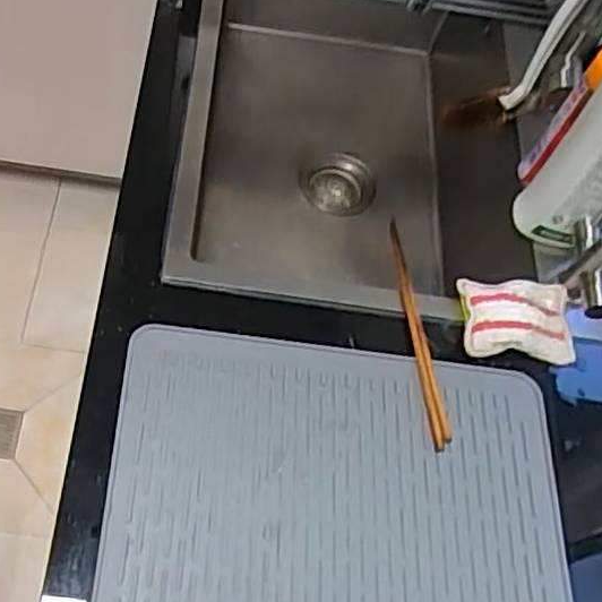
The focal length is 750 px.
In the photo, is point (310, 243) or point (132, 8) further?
point (132, 8)

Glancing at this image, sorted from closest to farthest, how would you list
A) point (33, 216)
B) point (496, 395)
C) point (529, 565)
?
point (529, 565) → point (496, 395) → point (33, 216)

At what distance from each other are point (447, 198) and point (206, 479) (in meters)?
0.602

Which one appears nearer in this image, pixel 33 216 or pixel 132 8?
pixel 132 8

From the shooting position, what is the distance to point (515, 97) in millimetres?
915

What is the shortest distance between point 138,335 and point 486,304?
0.339 meters

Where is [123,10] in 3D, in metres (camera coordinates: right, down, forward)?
(-0.306, -0.496, 1.277)

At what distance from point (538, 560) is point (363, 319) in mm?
257

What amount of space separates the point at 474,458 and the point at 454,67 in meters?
0.695

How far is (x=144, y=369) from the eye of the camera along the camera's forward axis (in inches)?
26.64

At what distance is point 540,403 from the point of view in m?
0.755

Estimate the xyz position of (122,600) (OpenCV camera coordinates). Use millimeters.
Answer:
(-142, 239, 575)

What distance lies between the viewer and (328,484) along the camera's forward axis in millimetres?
662

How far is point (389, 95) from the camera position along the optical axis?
126.4cm

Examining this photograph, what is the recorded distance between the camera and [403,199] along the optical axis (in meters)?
1.108

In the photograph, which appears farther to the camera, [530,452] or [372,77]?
[372,77]

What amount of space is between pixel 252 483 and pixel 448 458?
182 mm

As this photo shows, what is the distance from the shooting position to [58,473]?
134.3cm

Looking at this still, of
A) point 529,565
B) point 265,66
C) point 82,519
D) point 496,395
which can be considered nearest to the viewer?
point 82,519

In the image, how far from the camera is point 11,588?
1.258m

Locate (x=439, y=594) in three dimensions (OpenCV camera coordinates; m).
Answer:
(0.109, 0.240, 0.634)

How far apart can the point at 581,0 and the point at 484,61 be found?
0.323 m

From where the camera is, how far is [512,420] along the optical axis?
73.8 centimetres
